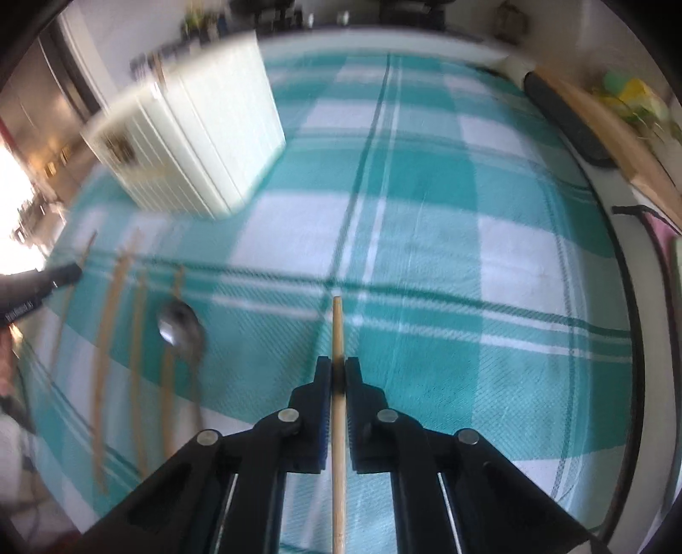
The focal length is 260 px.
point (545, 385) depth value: 120mm.
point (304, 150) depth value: 230mm.
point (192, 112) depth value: 116mm.
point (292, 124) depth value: 256mm.
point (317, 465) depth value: 60mm.
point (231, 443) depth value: 62mm.
